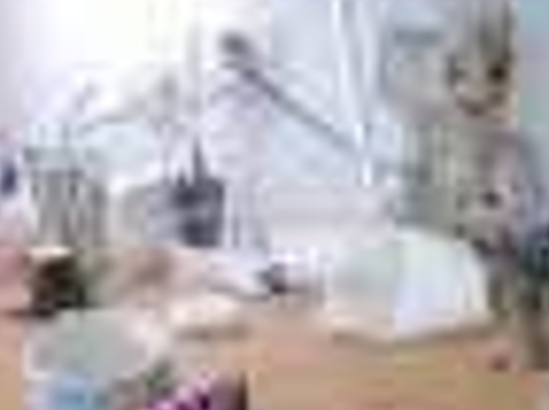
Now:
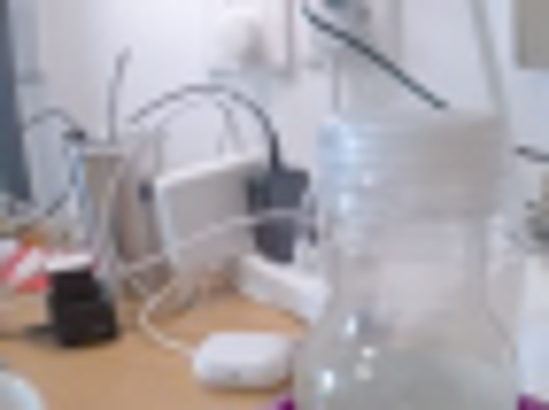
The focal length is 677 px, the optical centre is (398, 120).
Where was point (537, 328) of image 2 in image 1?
[419, 271]
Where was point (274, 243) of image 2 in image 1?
[199, 235]
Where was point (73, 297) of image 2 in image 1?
[51, 283]
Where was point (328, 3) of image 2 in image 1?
[231, 51]
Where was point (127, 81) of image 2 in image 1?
[50, 106]
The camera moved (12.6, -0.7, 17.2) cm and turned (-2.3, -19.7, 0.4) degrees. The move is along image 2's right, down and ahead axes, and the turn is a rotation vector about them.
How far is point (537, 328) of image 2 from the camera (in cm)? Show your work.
Same point in image 1: (419, 271)
Lens distortion: too large to triangulate
Depth ≈ 32.6 cm
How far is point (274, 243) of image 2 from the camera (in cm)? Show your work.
Same point in image 1: (199, 235)
Lens distortion: too large to triangulate
Depth ≈ 48.9 cm
